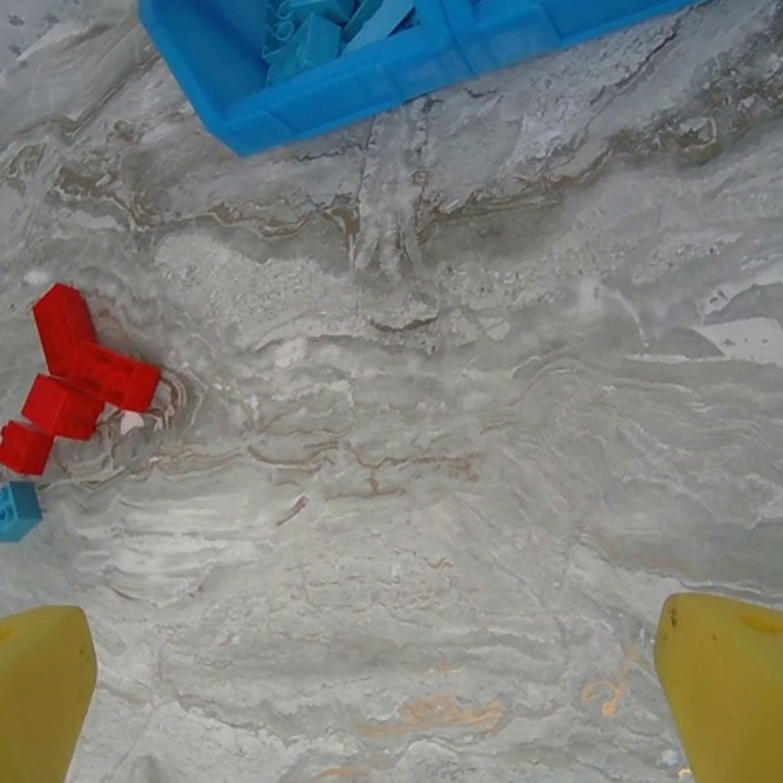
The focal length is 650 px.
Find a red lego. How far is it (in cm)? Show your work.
Location: (24, 450)
Edge pixels: (1, 441), (47, 458)
Size in pixels = sqrt((47 - 1)**2 + (458 - 441)**2) = 49 px
Physical size ~ 3.5 cm
Distance from the camera = focal length * physical size / size in pixels = 650 * 3.5 / 49 = 46.4 cm
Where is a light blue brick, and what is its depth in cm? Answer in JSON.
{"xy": [12, 510], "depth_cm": 44.8}
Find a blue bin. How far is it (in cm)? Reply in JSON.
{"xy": [208, 29], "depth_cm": 36.8}
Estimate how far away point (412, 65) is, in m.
0.325
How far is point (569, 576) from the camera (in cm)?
28.4
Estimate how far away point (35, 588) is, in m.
0.449
